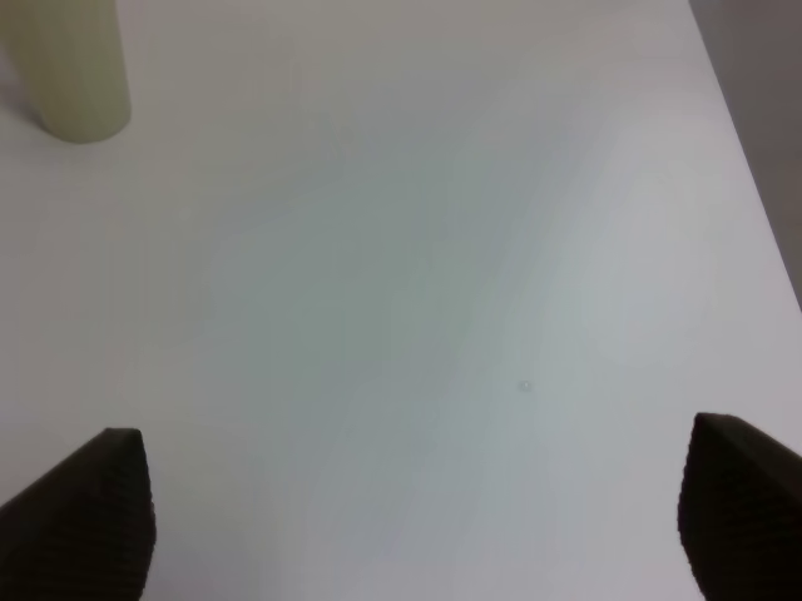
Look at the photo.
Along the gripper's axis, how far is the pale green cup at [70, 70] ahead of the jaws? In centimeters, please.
Around 33.6 cm
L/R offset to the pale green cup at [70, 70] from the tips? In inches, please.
7.2 in to the left
